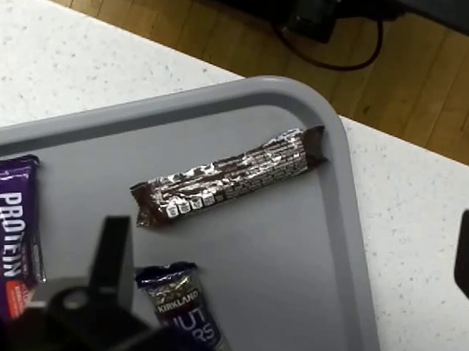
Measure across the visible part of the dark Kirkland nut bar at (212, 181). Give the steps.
Actual span ≈ 13.3 cm
Edge pixels: (138, 208), (321, 143)
Span in pixels = √((321 - 138)² + (208 - 143)²) = 194 px
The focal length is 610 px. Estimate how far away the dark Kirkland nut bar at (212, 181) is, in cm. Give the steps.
Depth = focal length · actual span / span in pixels = 610 · 13.3 / 194 = 41.8 cm
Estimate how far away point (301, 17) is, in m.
0.502
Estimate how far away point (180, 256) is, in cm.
44.1
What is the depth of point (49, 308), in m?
0.111
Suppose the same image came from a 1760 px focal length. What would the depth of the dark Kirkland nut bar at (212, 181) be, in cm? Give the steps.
Depth = focal length · actual span / span in pixels = 1760 · 13.3 / 194 = 120.7 cm
